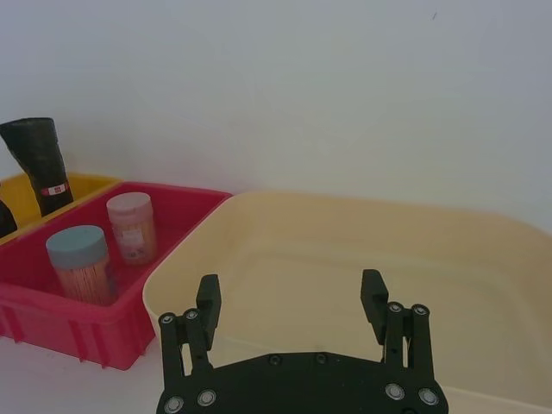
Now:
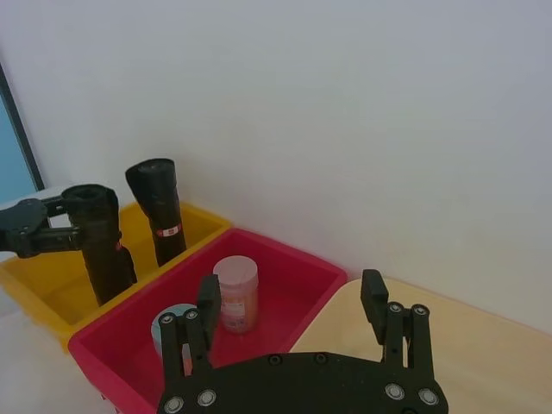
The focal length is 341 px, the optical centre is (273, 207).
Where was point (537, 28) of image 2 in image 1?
out of view
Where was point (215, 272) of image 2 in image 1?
[108, 205]
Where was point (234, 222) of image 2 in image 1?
[123, 178]
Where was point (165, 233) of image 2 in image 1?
[51, 191]
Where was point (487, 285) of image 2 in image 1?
[337, 174]
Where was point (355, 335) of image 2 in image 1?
[247, 246]
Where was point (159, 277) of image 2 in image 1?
[45, 222]
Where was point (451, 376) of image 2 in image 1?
[324, 251]
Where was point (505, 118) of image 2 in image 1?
[319, 33]
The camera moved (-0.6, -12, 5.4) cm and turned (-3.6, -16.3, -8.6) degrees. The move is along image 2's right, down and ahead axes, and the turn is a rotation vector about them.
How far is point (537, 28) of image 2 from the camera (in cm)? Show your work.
Same point in image 1: out of view, so can't triangulate
Estimated depth ≈ 23.0 cm
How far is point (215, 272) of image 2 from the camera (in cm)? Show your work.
Same point in image 1: (108, 205)
Lens distortion: small
Corrected for the turn = (108, 205) rotated by (3.6, 16.3, 8.6) degrees = (219, 169)
Shift in y = 169 - 272 = -103 px
Pixels from centre = 169 - 207 = -38 px
Depth = (focal length * move down - pixels from centre * move ahead) / shift = (341 * (-12) - (-38) * 5.4) / (-103) = (-4092 - (-205.2)) / (-103) = -3886.8 / (-103) = 37.7 cm
